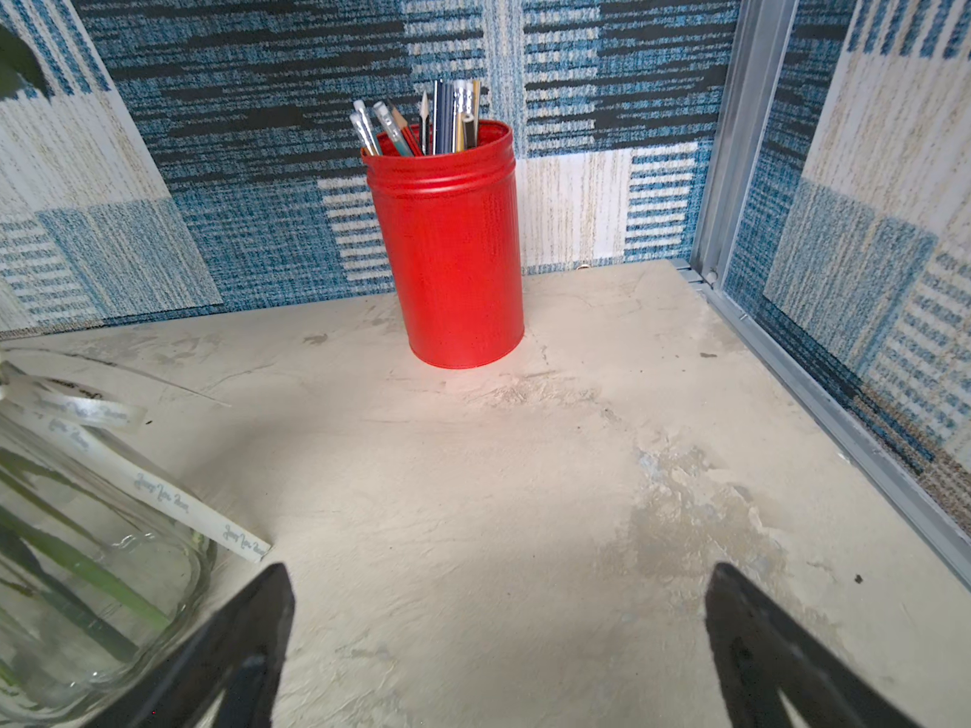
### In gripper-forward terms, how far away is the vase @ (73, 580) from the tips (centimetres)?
approx. 4.4 centimetres

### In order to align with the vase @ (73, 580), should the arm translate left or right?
left

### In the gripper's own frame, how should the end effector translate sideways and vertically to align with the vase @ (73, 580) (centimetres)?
left 17.5 centimetres / down 5.6 centimetres

